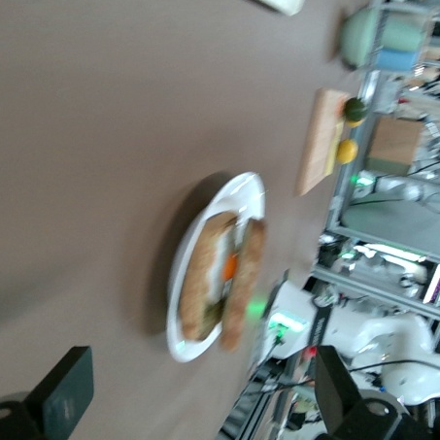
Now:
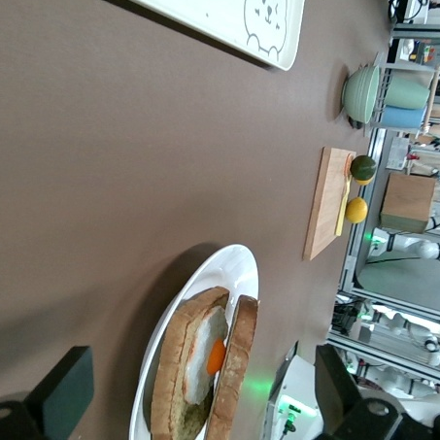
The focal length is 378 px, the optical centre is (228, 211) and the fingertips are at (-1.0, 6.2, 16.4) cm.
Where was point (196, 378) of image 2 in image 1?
[215, 281]
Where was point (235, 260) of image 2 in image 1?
[245, 187]
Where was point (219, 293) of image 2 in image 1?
[231, 216]
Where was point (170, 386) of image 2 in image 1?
[196, 286]
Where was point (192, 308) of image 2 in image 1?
[212, 225]
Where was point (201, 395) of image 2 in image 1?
[218, 296]
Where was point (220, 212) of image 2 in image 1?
[231, 146]
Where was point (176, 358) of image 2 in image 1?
[200, 264]
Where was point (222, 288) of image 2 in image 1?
[232, 213]
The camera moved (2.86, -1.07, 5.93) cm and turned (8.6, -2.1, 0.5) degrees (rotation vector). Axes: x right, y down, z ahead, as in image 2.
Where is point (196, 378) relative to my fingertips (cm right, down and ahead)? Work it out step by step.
Same point in image 1: (215, 281)
Lens distortion: small
Without the rotation = (215, 281) rotated by (-8.6, 2.1, -0.5) degrees = (230, 342)
Parallax in y = 342 - 378 = -36 px
Pixels from centre = 342 - 211 = 131 px
Depth = (focal length * move down - pixels from centre * move ahead) / parallax = (378 * (-1.07) - 131 * 5.93) / (-36) = (-404.46 - 776.83) / (-36) = -1181.29 / (-36) = 32.8 cm
Right of the camera = (x - centre x) * depth / focal length = (196 - 228) * 32.8 / 378 = -2.8 cm
Down from the camera = (y - centre y) * depth / focal length = (378 - 211) * 32.8 / 378 = 14.5 cm
Offset = (right, down, depth) - fingertips = (-2.8, 14.5, 32.8) - (-1.0, 6.2, 16.4) = (-1.8, 8.3, 16.4) cm
Between the fingers? no
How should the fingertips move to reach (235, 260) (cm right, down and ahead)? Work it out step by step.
Same point in image 1: (245, 187)
Lens distortion: small
Without the rotation = (245, 187) rotated by (-8.6, 2.1, -0.5) degrees = (259, 244)
Parallax in x = 259 - 235 = 24 px
Pixels from centre = 259 - 228 = 31 px
Depth = (focal length * move right - pixels from centre * move ahead) / parallax = (378 * 2.86 - 31 * 5.93) / 24 = (1081.08 - 183.83) / 24 = 897.25 / 24 = 37.4 cm
Right of the camera = (x - centre x) * depth / focal length = (235 - 228) * 37.4 / 378 = 0.7 cm
Down from the camera = (y - centre y) * depth / focal length = (260 - 211) * 37.4 / 378 = 4.8 cm
Offset = (right, down, depth) - fingertips = (0.7, 4.8, 37.4) - (-1.0, 6.2, 16.4) = (1.7, -1.4, 21.0) cm
Between the fingers? no
